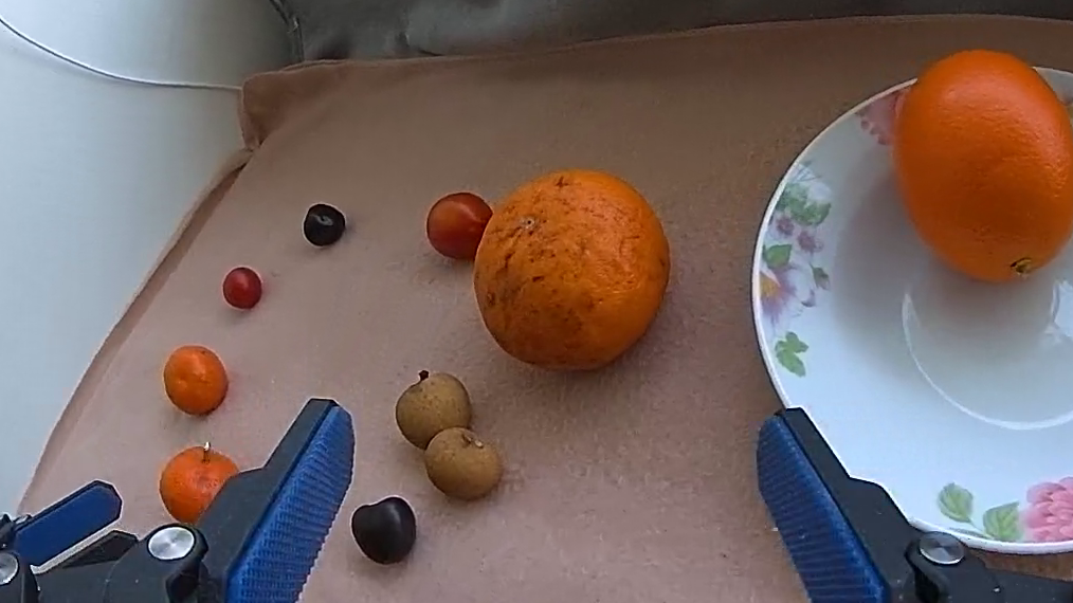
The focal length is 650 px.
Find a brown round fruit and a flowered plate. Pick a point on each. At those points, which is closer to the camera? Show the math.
Brown round fruit: at (466, 464), depth ≈ 21.3 cm
Flowered plate: at (1048, 413), depth ≈ 14.7 cm
Depths: 14.7 < 21.3
Closer to the camera: flowered plate
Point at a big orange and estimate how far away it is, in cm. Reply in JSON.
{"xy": [982, 140], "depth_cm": 15.4}
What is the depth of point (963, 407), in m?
0.16
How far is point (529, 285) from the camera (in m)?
0.21
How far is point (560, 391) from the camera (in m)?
0.24
